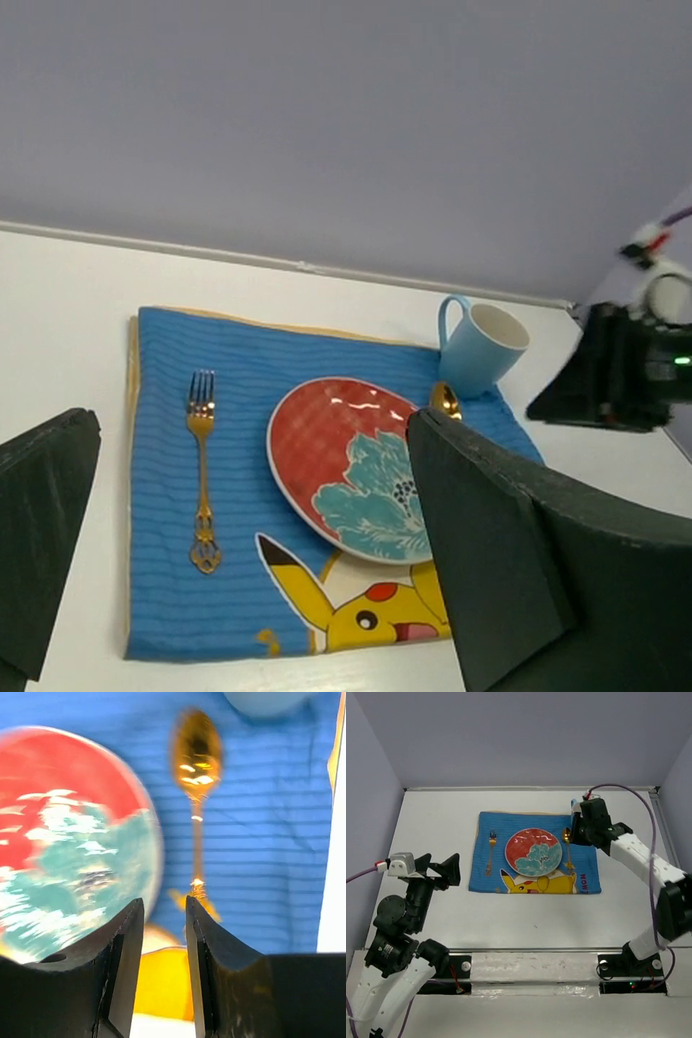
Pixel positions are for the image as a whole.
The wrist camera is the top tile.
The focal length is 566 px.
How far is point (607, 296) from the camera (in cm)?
98.0
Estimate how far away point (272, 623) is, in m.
0.430
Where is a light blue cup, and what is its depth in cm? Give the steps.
Position in the image: (484, 346)
Edges: (438, 378), (499, 309)
Apparent size = √((499 - 438)² + (378 - 309)²) = 92 px
True size ≈ 11.2 cm
Distance from the camera = focal length × true size / apparent size = 566 × 11.2 / 92 = 68.9 cm
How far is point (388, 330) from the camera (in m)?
0.763
